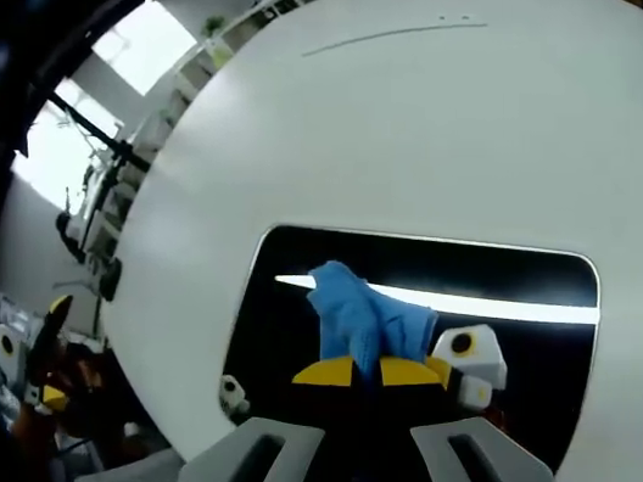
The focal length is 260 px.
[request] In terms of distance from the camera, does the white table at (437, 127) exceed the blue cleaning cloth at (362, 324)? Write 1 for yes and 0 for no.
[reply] 1
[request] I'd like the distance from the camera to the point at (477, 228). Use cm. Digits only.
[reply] 12.7
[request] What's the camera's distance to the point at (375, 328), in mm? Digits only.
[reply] 104
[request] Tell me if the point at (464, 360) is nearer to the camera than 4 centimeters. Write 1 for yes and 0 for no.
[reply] 0
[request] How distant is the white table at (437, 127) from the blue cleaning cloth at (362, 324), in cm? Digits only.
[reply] 15.5
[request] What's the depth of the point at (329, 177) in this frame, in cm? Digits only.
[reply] 20.1
